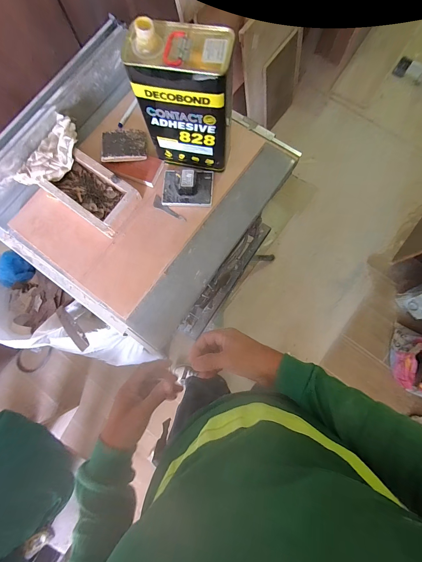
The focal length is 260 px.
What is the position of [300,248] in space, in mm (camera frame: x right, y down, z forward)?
(513, -184, 1511)

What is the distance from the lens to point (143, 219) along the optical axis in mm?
618

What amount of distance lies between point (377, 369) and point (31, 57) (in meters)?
2.056

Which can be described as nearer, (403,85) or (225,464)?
(225,464)

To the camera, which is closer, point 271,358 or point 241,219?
point 271,358

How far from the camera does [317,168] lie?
63.63 inches

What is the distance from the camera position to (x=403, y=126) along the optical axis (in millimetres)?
1704

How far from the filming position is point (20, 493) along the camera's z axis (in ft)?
2.662

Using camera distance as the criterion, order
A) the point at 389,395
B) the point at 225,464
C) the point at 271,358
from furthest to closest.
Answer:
the point at 389,395 > the point at 271,358 > the point at 225,464

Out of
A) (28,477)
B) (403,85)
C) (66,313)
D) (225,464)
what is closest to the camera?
(225,464)

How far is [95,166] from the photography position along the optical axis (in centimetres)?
60.8

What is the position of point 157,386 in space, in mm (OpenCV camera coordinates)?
(-86, 171, 426)

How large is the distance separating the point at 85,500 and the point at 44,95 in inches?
33.25

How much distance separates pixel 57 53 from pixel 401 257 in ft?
6.291

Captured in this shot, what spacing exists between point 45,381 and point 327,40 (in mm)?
2773

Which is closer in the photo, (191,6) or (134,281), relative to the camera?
(134,281)

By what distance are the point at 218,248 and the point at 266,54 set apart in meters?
1.261

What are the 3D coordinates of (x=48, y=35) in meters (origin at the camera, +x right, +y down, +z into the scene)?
(-0.634, -0.961, 1.031)

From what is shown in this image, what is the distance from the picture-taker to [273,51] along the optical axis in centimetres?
130.6

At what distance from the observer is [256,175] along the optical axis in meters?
0.648

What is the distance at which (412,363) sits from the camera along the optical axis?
4.042 feet

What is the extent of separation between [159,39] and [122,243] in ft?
1.226

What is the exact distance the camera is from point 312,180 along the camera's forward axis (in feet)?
5.160
